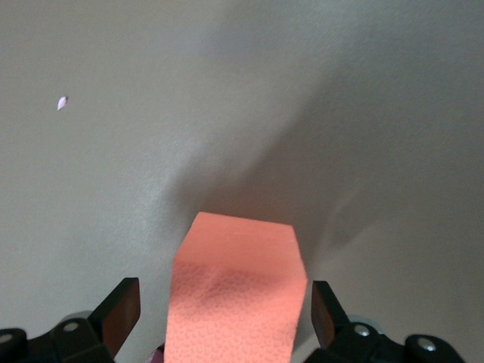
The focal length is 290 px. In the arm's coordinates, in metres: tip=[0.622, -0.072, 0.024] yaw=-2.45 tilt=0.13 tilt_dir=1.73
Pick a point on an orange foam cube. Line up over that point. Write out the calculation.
Orange foam cube: pixel (236, 296)
Spot straight below the gripper: (226, 295)
Error right in the image ≈ 0.009 m
Error up in the image ≈ 0.019 m
Image right, in the arm's axes = (cos(yaw), sin(yaw)) = (cos(-2.45), sin(-2.45)) = (-0.770, -0.638)
Image up, in the arm's axes = (-sin(yaw), cos(yaw)) = (0.638, -0.770)
Move = error right × image right + error up × image up = 0.009 × (-0.770, -0.638) + 0.019 × (0.638, -0.770) = (0.005, -0.020) m
New position = tip + move = (0.622, -0.072) + (0.005, -0.020) = (0.627, -0.092) m
Length of the move = √(0.005² + (-0.020)²) = 0.021 m
Lined up to begin with (within 0.02 m)? 0.021 ≥ 0.02, so no
